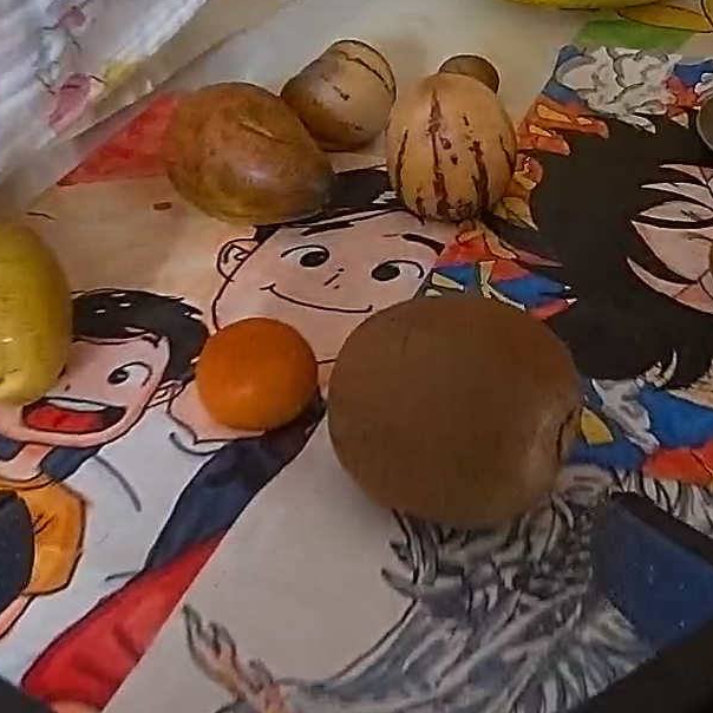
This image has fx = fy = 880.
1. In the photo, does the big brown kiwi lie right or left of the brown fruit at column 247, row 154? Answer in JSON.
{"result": "right"}
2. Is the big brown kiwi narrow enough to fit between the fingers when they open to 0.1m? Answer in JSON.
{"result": true}
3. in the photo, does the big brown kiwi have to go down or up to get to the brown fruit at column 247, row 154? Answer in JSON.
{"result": "up"}
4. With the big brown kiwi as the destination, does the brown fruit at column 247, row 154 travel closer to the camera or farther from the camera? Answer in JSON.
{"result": "closer"}
